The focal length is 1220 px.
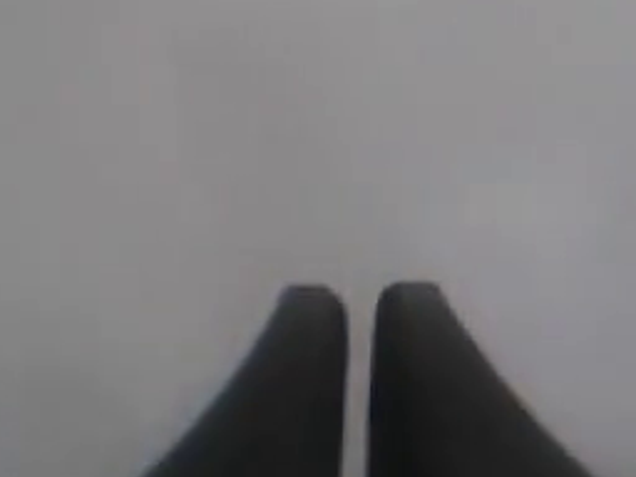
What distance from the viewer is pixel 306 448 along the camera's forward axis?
0.289 feet

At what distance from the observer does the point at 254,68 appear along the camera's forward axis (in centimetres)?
54.2

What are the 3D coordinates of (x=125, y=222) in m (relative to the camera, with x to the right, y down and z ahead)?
(-0.081, -0.007, 0.525)

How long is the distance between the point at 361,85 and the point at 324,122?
0.084 feet

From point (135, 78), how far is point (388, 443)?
432 mm

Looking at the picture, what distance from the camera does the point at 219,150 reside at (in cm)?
53.8

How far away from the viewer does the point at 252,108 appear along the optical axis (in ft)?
1.782

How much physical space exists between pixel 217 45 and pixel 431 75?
106 millimetres

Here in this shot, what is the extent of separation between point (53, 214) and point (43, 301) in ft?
0.117

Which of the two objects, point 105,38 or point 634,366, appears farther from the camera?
point 634,366

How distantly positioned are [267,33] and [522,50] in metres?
0.134

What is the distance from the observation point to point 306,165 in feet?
1.818

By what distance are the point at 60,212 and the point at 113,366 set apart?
0.224ft

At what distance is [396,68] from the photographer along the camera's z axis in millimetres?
568

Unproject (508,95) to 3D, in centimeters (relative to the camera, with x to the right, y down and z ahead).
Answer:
(9.3, -7.0, 59.1)

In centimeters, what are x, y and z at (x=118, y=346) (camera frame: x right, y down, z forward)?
(-8.4, 4.4, 52.7)

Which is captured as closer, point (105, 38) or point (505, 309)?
point (105, 38)

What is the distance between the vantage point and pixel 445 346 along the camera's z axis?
106mm

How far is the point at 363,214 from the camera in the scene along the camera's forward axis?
566 mm

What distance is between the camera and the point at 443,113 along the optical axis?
579 millimetres
